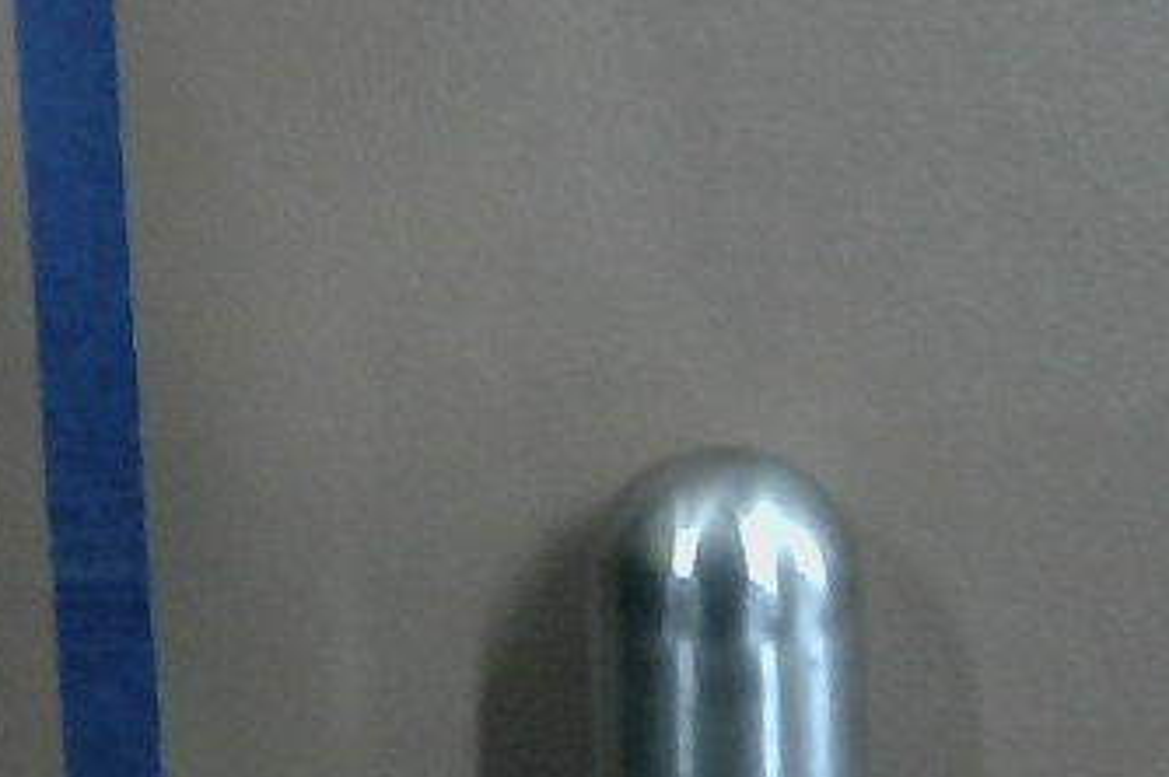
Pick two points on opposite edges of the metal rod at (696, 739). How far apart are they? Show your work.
True span ≈ 2.2 cm
Edges: (608, 741), (860, 737)
Span in pixels = √((860 - 608)² + (741 - 737)²) = 252 px
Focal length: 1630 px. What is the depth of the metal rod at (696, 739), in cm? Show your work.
Depth = focal length · true span / span in pixels = 1630 · 2.2 / 252 = 14.2 cm
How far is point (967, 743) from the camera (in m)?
0.156
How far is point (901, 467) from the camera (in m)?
0.155
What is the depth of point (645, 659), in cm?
14.3
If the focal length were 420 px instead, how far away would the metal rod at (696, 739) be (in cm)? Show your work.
Depth = focal length · true span / span in pixels = 420 · 2.2 / 252 = 3.7 cm
